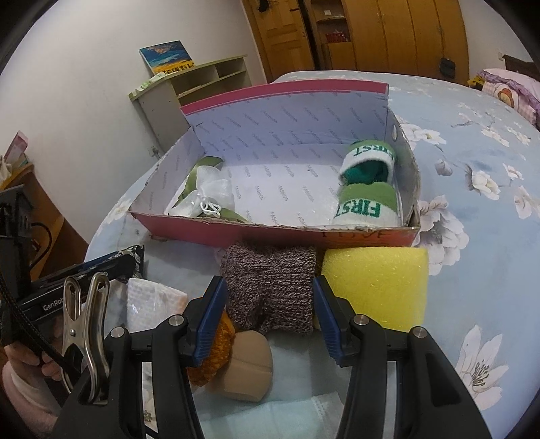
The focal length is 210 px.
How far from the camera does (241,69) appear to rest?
5.326ft

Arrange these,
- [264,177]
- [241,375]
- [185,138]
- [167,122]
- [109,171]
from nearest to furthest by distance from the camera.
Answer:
[241,375] → [264,177] → [185,138] → [109,171] → [167,122]

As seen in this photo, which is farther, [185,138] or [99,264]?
[185,138]

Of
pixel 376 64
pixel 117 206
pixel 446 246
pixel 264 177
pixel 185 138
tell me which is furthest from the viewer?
pixel 376 64

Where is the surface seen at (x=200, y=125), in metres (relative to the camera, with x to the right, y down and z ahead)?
(-0.104, -0.152, 0.270)

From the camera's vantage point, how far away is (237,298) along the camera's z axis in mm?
121

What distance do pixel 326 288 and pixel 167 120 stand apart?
4.918 feet

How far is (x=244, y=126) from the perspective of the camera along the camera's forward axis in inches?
10.31

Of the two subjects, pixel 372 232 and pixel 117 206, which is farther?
pixel 117 206

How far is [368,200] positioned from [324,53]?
10.453 feet

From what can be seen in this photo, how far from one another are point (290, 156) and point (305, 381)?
23.7 cm

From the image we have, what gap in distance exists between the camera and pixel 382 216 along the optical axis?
0.423 feet

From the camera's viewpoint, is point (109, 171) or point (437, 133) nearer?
point (437, 133)

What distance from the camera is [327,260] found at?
0.123 metres

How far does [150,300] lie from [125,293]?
4.56 inches

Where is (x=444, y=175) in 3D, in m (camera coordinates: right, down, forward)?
(0.192, -0.057, 0.164)

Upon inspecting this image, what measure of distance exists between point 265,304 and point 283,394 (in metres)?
0.068

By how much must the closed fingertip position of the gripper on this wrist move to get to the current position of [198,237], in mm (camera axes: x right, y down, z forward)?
(-69, -26, 57)

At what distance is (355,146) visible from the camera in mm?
184

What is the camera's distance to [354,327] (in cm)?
7.1

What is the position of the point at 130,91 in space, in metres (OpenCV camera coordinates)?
(-1.000, -0.964, 0.987)

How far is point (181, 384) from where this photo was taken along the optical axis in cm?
4.5

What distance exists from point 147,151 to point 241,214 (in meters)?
1.500

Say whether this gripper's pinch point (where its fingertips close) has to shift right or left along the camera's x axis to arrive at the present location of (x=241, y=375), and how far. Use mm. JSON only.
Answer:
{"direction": "left", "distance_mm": 18}

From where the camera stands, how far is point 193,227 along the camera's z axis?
167 mm

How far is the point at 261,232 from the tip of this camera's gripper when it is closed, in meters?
0.035

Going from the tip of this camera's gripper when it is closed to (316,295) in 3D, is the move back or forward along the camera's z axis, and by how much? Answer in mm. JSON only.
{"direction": "back", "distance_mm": 26}
